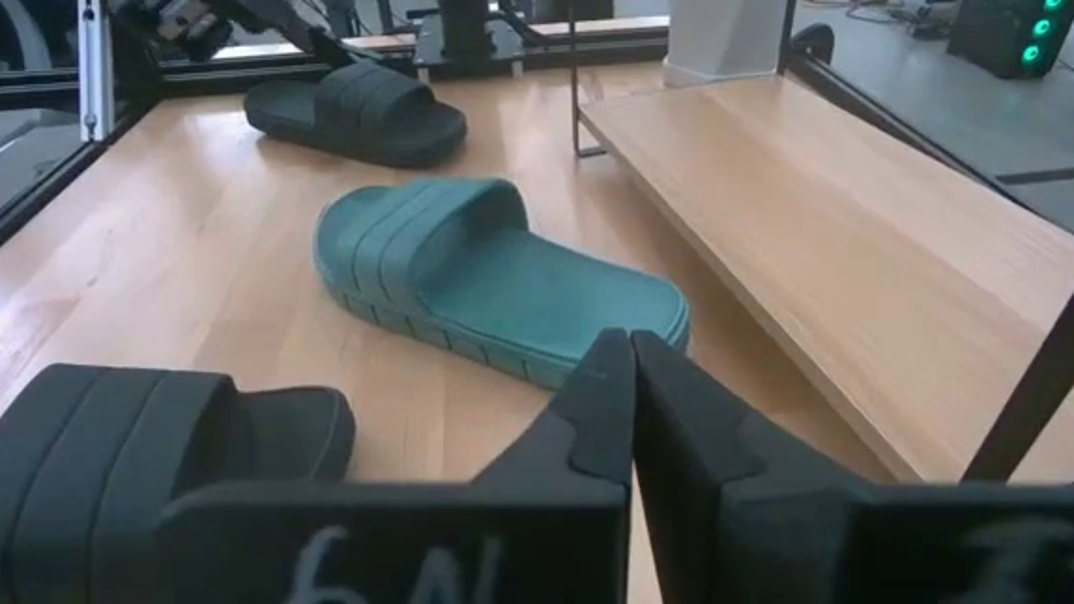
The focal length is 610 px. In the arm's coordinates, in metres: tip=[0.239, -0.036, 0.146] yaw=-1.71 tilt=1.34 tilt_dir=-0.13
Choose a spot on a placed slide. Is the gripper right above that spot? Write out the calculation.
Placed slide: pixel (435, 264)
Spot straight below the gripper: below the picture
Gap right in the picture ≈ -0.097 m
Gap up in the picture ≈ 0.204 m
Picture right, in the arm's axes = (cos(yaw), sin(yaw)) = (cos(-1.71), sin(-1.71)) = (-0.139, -0.990)
Picture up, in the arm's axes = (-sin(yaw), cos(yaw)) = (0.990, -0.139)
Move = gap right × picture right + gap up × picture up = -0.097 × (-0.139, -0.990) + 0.204 × (0.990, -0.139) = (0.215, 0.068) m
New position = tip + move = (0.239, -0.036) + (0.215, 0.068) = (0.454, 0.032) m
Length of the move = √(0.215² + 0.068²) = 0.225 m
Lined up (within 0.02 m)? 0.225 ≥ 0.02, so no
